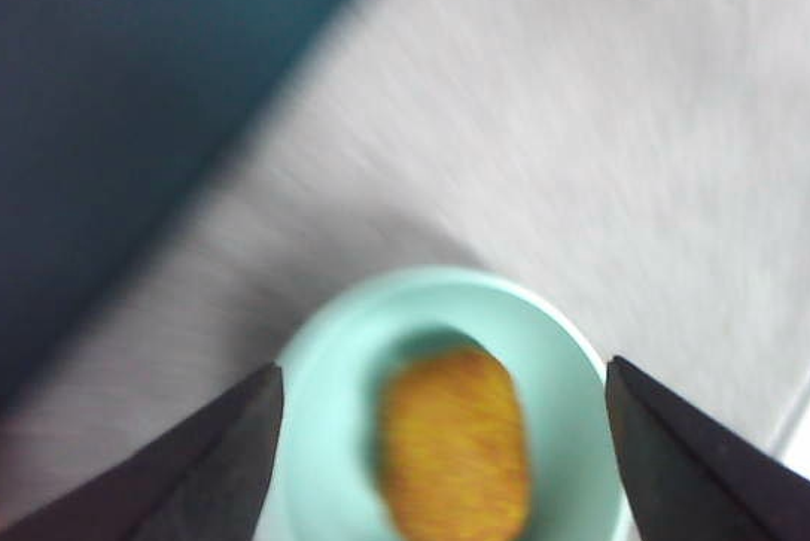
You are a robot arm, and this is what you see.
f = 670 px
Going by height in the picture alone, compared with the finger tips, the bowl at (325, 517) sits lower.
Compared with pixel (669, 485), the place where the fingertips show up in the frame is higher.
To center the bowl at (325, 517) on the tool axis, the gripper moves 0.046 metres to the left and 0.121 metres down.
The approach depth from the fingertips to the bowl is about 0.091 metres.
